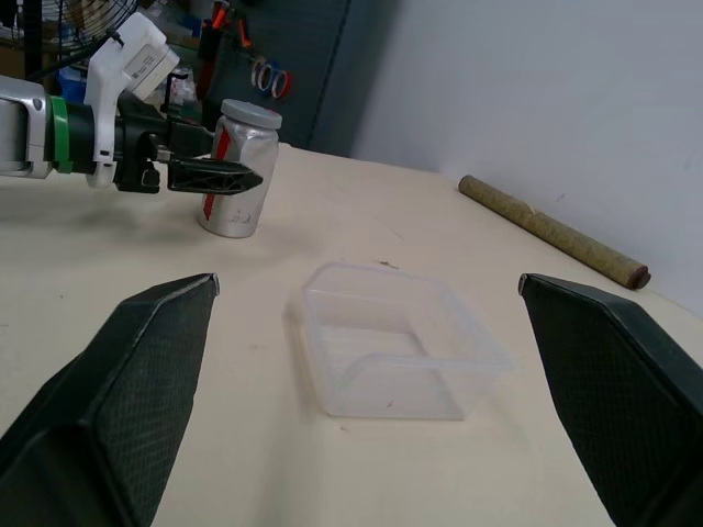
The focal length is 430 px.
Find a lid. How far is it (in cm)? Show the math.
Location: (240, 110)
Edge pixels: (222, 104), (280, 123)
Size in pixels = √((280 - 222)² + (123 - 104)²) = 61 px
Real size ≈ 4.9 cm
Depth = focal length × real size / size in pixels = 430 × 4.9 / 61 = 34.5 cm
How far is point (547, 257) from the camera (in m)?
0.66
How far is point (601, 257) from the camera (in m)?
0.66
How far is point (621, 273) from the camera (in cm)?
63.6
